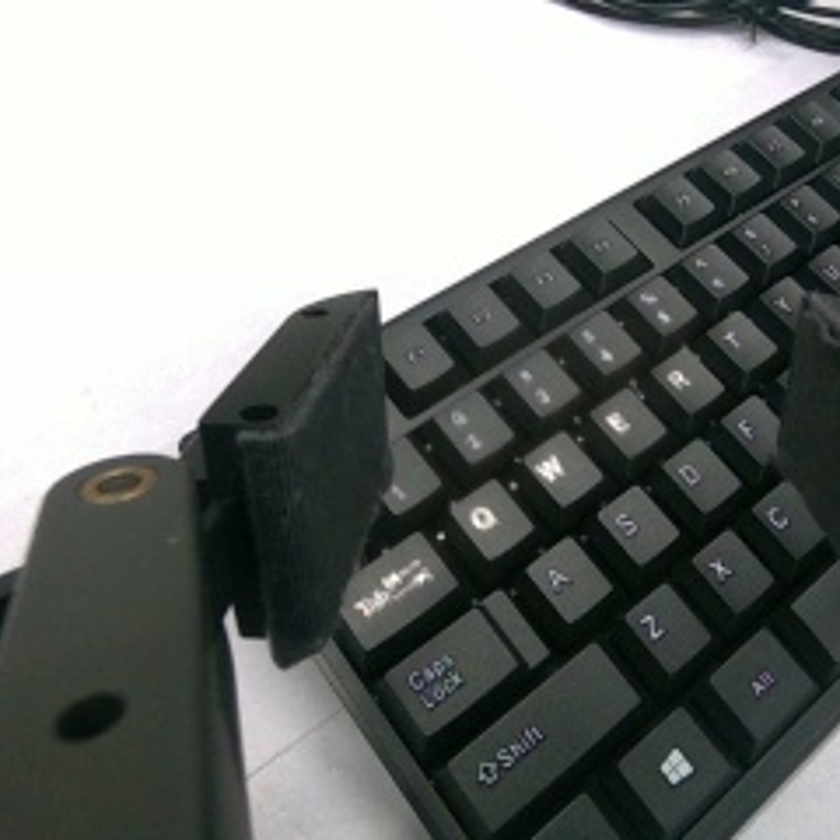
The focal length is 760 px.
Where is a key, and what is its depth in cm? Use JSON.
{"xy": [554, 733], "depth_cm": 13.8}
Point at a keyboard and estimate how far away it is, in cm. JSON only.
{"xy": [610, 649], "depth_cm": 14.8}
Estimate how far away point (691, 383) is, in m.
0.17
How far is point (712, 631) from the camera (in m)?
0.15
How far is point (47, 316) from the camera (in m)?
0.19
